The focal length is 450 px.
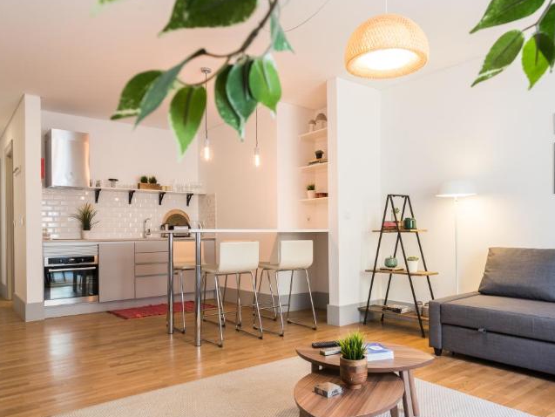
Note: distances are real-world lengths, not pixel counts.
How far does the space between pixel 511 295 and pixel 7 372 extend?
153 inches

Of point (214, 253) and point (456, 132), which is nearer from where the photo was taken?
point (456, 132)

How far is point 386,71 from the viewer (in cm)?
274

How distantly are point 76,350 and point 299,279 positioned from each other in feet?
8.66

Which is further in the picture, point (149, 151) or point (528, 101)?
point (149, 151)

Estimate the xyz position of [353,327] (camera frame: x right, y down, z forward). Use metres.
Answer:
(0.78, 1.22, 4.51)

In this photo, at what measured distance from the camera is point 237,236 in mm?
6393

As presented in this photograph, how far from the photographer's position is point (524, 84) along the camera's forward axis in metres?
3.85

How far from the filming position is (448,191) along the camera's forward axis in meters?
3.96

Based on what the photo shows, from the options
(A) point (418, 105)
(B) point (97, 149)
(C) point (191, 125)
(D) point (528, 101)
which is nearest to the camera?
(C) point (191, 125)

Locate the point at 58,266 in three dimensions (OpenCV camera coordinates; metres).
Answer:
(-2.54, 0.69, 5.48)

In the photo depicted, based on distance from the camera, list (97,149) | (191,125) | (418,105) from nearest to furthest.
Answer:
(191,125)
(418,105)
(97,149)

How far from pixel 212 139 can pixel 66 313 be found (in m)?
3.09

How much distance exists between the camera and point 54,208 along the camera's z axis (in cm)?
611

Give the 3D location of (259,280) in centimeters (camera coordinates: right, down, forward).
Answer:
(-22, 94, 586)

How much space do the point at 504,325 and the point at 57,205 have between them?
216 inches

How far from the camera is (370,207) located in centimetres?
501

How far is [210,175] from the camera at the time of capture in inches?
275

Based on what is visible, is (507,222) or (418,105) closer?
(507,222)

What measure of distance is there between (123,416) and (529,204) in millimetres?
3485

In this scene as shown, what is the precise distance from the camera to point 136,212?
6.72 m

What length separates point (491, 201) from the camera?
159 inches

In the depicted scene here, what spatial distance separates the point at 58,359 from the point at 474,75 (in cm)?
442
